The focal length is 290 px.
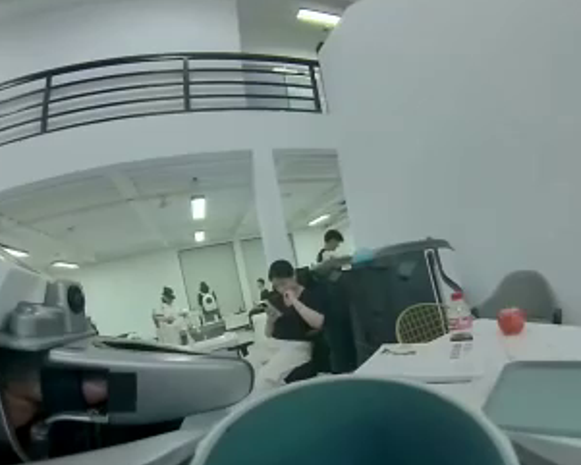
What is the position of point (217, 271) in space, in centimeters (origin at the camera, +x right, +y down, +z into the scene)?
(-168.4, 84.5, 667.2)

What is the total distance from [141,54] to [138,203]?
6.485ft

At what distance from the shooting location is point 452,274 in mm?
1582

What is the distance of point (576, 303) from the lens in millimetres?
1020

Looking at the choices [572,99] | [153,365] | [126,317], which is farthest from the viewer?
[126,317]

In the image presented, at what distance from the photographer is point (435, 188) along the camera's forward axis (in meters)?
1.995

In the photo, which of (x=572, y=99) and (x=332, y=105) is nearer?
(x=572, y=99)

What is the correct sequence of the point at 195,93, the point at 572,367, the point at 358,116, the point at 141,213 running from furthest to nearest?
the point at 141,213, the point at 195,93, the point at 358,116, the point at 572,367

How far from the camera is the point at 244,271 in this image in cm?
685.2

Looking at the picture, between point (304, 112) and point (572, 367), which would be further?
point (304, 112)

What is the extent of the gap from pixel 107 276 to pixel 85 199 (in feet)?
9.156

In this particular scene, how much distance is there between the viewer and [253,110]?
10.605 ft

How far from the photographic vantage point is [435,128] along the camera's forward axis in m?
1.946

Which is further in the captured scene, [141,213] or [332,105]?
[141,213]

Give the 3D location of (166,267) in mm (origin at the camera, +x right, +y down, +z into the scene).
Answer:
(-2676, 679, 6226)

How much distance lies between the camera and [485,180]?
5.160ft

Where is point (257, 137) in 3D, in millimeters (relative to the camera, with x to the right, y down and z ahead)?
(-360, -1009, 3178)

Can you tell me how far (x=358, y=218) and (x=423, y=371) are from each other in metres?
2.669

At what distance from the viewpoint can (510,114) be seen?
1.365m

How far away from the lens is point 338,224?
23.084 ft

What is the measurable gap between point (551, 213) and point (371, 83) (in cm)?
202.1

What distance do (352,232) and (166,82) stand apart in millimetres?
2688

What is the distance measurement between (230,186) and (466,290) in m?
3.812
